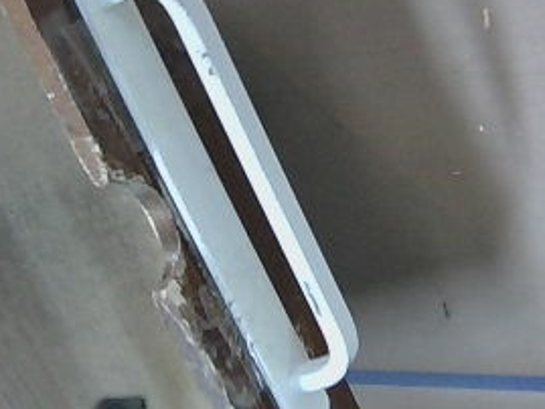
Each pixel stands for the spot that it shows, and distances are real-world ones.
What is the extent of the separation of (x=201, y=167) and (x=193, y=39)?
0.05m

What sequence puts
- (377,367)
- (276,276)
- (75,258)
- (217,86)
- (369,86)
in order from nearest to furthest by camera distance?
(217,86)
(276,276)
(75,258)
(369,86)
(377,367)

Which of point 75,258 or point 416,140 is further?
point 416,140

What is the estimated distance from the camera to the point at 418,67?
443 millimetres

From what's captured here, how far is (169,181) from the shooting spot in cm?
33.3

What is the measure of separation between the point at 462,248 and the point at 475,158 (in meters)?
0.05

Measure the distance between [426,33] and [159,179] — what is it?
16.6 centimetres

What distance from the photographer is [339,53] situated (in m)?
0.46

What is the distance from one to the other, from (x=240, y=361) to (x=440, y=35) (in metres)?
0.18

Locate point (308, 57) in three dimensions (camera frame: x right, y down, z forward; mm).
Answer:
(18, -73, 467)

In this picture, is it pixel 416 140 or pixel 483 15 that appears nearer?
pixel 483 15

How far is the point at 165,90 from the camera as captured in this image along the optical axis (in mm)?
342

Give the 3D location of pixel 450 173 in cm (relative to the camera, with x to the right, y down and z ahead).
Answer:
(8.7, -1.5, 45.8)

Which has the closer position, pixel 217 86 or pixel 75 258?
pixel 217 86

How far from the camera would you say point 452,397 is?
51.4 centimetres

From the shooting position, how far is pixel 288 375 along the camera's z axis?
1.178 feet

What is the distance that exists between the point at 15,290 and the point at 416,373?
0.711ft

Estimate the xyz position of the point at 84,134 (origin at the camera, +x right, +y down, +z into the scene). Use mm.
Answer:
(-61, -23, 315)

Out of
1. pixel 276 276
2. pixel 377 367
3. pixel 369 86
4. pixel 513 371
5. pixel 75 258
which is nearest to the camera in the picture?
pixel 276 276

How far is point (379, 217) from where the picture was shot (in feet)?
1.59

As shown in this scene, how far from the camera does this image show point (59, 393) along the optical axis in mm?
437

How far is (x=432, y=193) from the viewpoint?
46.7 cm

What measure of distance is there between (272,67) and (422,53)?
0.263 feet
